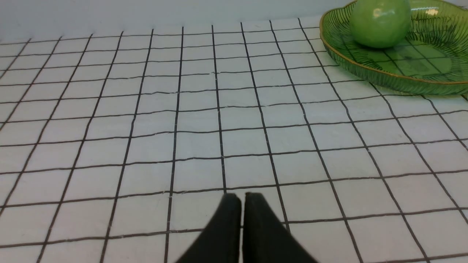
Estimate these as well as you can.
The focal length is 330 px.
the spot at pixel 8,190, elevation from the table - 0 cm
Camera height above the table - 23 cm
